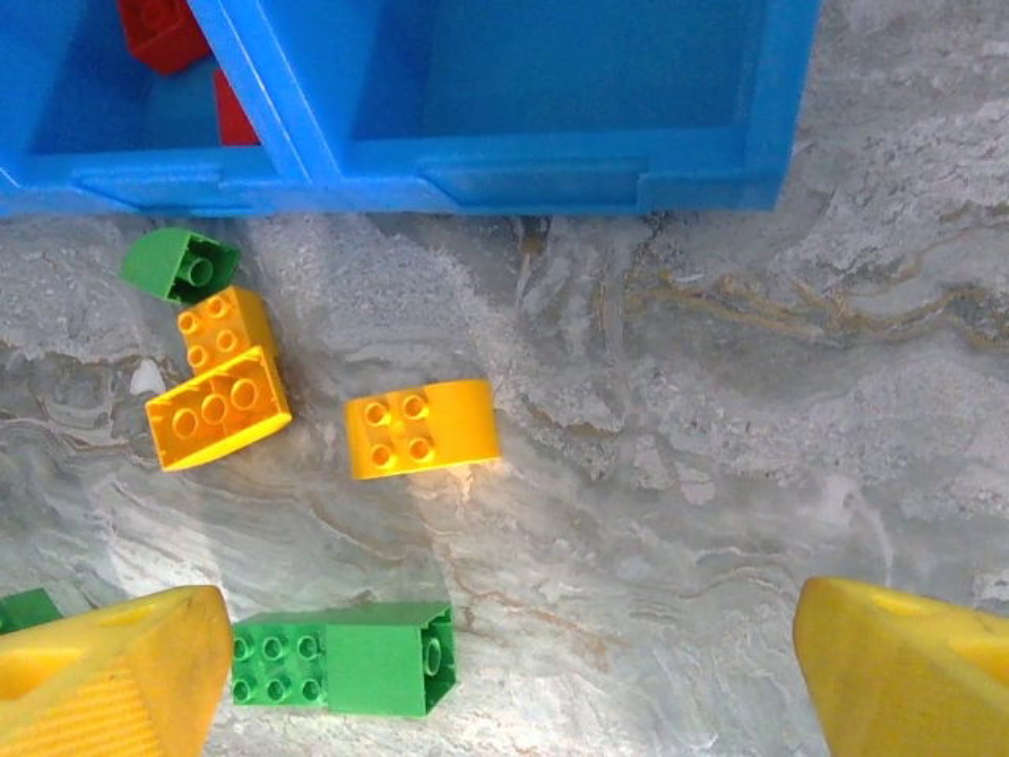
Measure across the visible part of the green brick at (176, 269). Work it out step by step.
True span ≈ 3.0 cm
Edges: (165, 298), (192, 233)
Span in the image = sqrt((192 - 165)^2 + (298 - 233)^2) = 70 px
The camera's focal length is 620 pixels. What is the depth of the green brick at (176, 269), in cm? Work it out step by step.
Distance = focal length * true span / span in the image = 620 * 3.0 / 70 = 26.6 cm
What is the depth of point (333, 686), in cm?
22.1
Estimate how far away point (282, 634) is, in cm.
24.3
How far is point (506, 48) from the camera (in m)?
0.254
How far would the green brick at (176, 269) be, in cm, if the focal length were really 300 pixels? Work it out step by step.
Distance = focal length * true span / span in the image = 300 * 3.0 / 70 = 12.9 cm
